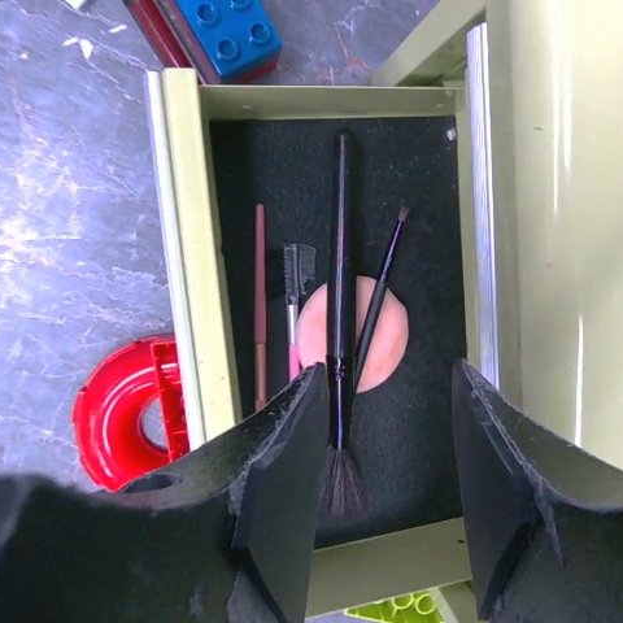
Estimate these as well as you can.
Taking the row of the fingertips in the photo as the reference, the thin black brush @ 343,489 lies below it.
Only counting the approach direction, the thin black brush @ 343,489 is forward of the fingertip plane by 1.4 inches.
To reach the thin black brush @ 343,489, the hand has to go left.
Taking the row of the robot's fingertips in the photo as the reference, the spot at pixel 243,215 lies above it.
